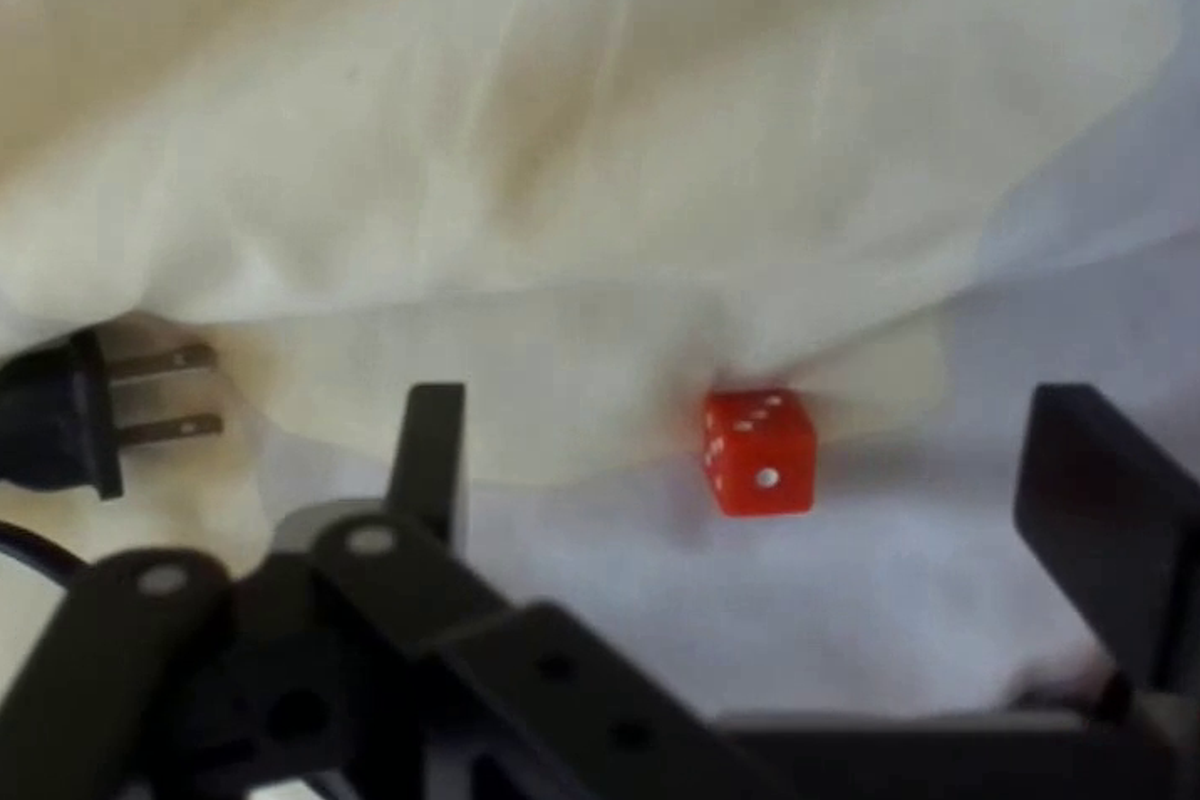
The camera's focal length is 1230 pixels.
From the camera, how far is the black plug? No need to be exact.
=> The z-distance from the camera to the black plug is 7 inches.
